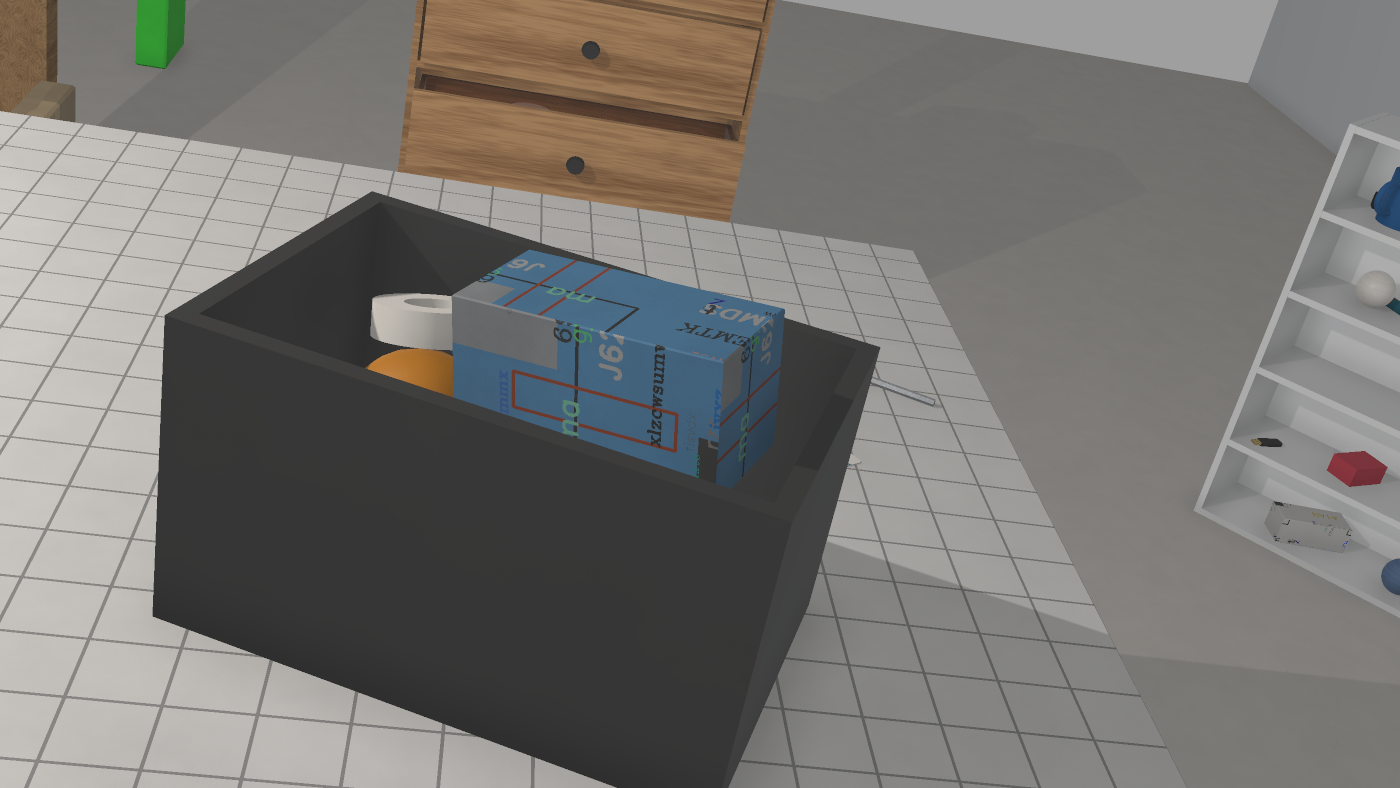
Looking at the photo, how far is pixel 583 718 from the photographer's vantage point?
0.730 metres

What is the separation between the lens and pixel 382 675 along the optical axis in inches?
29.76

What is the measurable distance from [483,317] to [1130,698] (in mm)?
434

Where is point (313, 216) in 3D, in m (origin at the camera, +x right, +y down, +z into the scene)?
(-0.311, -0.143, 1.255)

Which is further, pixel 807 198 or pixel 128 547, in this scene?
pixel 807 198

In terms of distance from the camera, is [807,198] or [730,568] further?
[807,198]

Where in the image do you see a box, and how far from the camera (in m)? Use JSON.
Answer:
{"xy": [622, 362], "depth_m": 0.706}

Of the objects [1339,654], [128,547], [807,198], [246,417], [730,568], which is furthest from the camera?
[807,198]

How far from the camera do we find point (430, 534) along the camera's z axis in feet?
2.340

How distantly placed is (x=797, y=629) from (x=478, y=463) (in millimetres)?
265

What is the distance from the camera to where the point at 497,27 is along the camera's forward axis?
2330 millimetres

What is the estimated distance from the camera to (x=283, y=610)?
2.485 feet

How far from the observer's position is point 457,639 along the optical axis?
0.733 m

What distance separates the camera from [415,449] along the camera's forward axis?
69.7cm

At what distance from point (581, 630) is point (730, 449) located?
0.107m

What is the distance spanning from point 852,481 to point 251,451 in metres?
0.448

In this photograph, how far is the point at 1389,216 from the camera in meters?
2.292

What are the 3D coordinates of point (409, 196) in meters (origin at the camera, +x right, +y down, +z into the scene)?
(-0.248, -0.169, 1.331)
